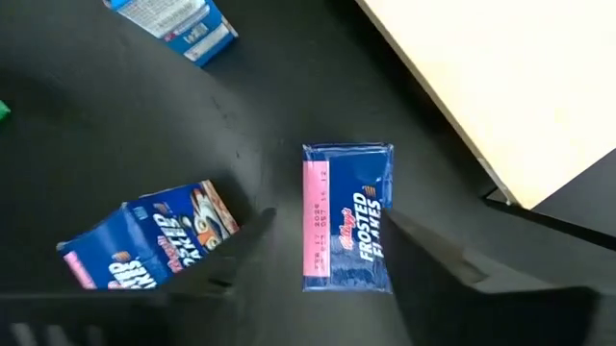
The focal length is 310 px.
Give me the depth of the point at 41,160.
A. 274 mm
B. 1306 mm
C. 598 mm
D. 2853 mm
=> A.
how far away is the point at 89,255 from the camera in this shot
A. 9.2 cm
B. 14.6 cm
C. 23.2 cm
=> B.
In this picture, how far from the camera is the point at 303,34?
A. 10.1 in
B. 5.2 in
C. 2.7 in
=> A.
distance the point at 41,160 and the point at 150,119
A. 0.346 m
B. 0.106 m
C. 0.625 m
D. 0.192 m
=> B.
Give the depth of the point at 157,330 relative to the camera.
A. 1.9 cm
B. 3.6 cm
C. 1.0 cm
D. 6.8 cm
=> B.
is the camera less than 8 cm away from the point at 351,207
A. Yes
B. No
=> B.
